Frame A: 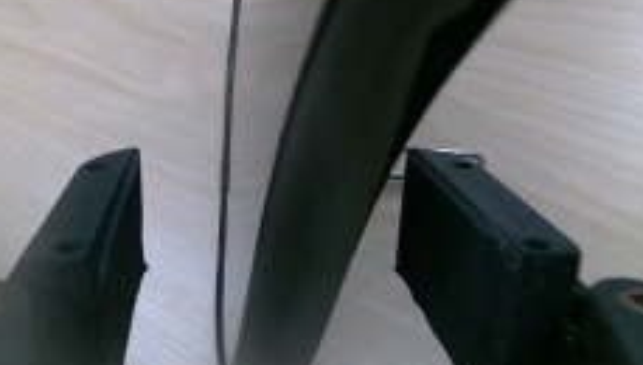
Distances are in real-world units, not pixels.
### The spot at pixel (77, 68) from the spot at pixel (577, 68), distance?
Somewhere around 0.199 metres.

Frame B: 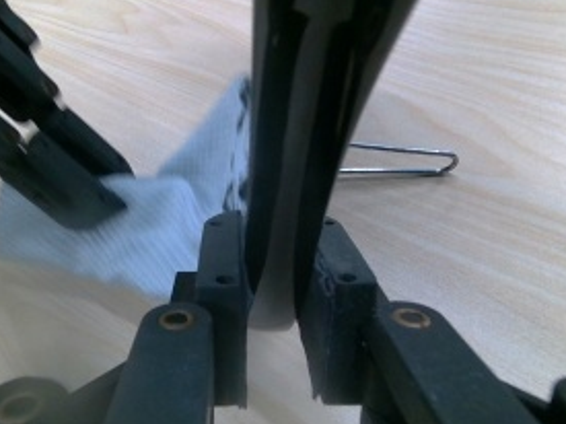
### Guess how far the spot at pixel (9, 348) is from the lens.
Approximately 0.171 metres.

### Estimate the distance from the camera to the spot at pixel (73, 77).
Roughly 0.267 metres from the viewpoint.

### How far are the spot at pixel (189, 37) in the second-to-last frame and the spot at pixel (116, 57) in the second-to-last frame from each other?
That's roughly 0.033 metres.

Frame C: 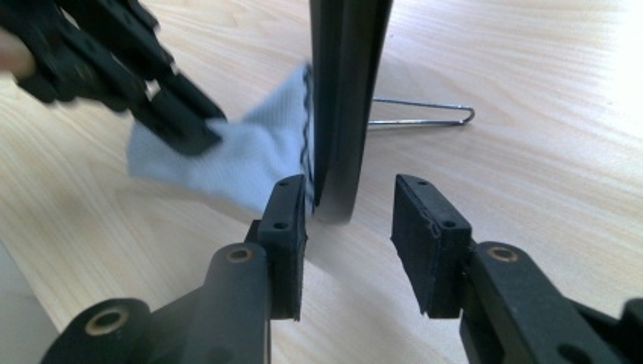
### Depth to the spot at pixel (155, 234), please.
Its depth is about 0.194 metres.

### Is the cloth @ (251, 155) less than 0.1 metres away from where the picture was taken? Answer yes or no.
no

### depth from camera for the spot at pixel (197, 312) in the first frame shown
Maybe 0.182 metres.

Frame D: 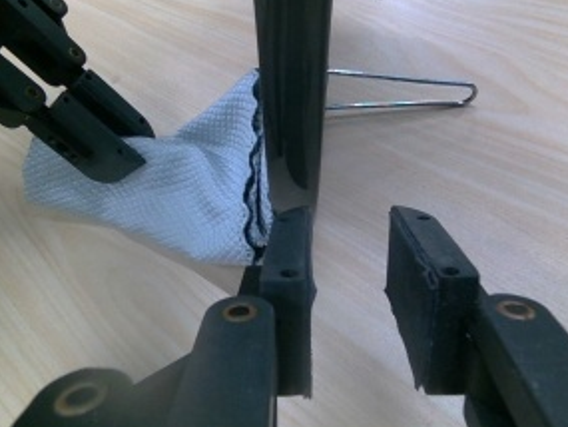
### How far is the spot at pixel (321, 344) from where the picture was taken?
0.156 metres or so.

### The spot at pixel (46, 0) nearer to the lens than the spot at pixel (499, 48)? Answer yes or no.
yes

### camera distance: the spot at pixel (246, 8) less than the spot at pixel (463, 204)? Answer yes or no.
no

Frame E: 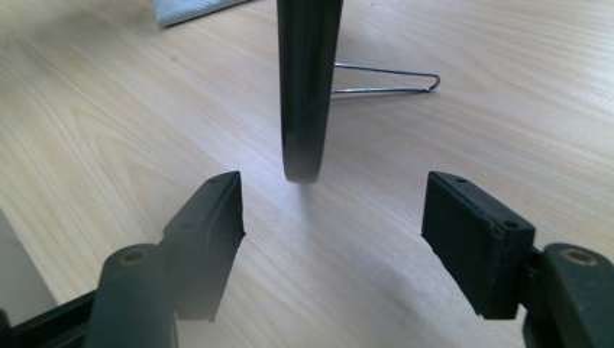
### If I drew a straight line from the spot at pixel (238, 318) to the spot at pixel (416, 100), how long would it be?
About 0.155 metres apart.

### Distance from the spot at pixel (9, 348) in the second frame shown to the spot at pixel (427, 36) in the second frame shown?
The distance is about 0.255 metres.

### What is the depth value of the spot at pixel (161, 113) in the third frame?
0.161 metres, roughly.

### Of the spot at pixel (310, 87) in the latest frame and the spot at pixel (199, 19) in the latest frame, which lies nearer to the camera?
the spot at pixel (310, 87) in the latest frame

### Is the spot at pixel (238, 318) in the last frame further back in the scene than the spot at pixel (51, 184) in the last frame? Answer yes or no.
no

